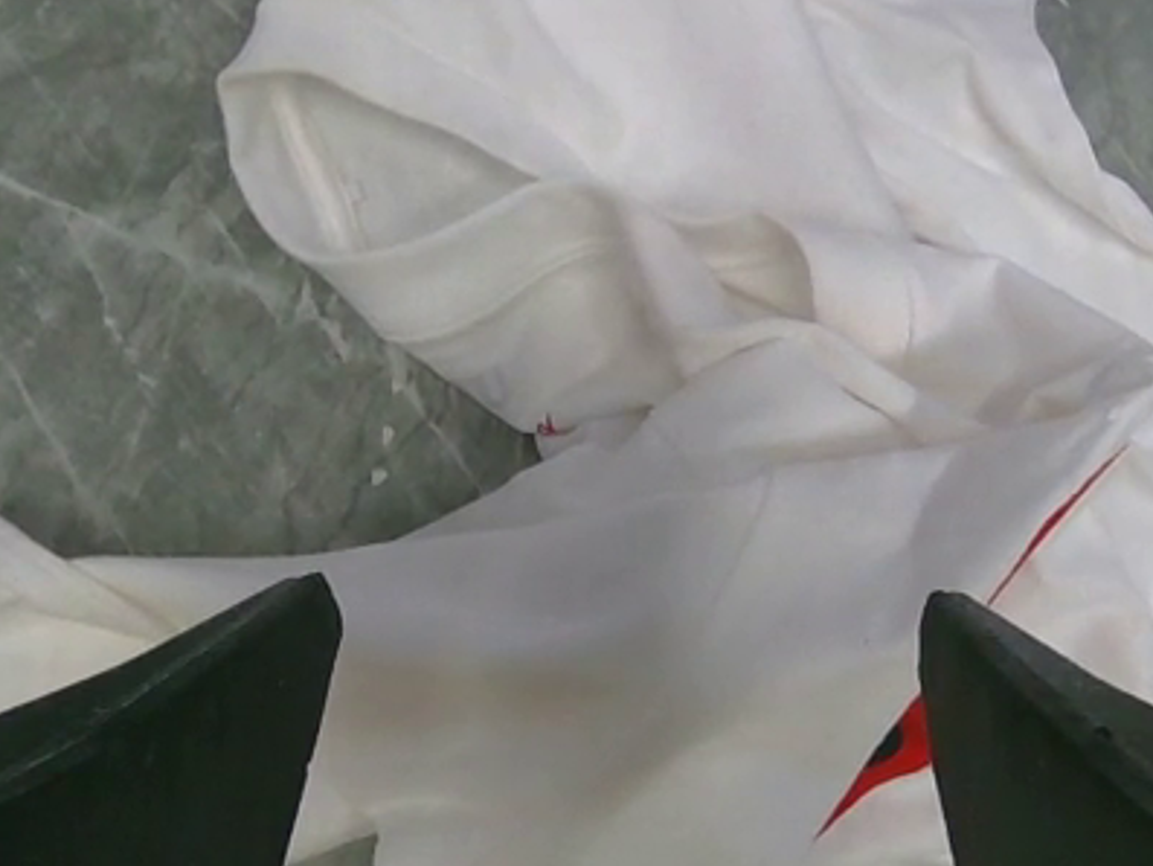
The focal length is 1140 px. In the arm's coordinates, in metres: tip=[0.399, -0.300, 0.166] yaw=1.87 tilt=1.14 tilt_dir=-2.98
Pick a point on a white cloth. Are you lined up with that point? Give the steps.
White cloth: at (643, 85)
Where the gripper would land if lowered straight down: (530, 654)
Gap right in the picture ≈ 0.032 m
Gap up in the picture ≈ 0.158 m
Picture right, in the arm's axes = (cos(yaw), sin(yaw)) = (cos(1.87), sin(1.87)) = (-0.295, 0.956)
Picture up, in the arm's axes = (-sin(yaw), cos(yaw)) = (-0.956, -0.295)
Move = gap right * picture right + gap up * picture up = 0.032 * (-0.295, 0.956) + 0.158 * (-0.956, -0.295) = (-0.160, -0.016) m
Target = tip + move = (0.399, -0.300) + (-0.160, -0.016) = (0.239, -0.316) m
Length of the move = sqrt((-0.160)^2 + (-0.016)^2) = 0.161 m
Lined up (within 0.02 m)? 0.161 >= 0.02, so no
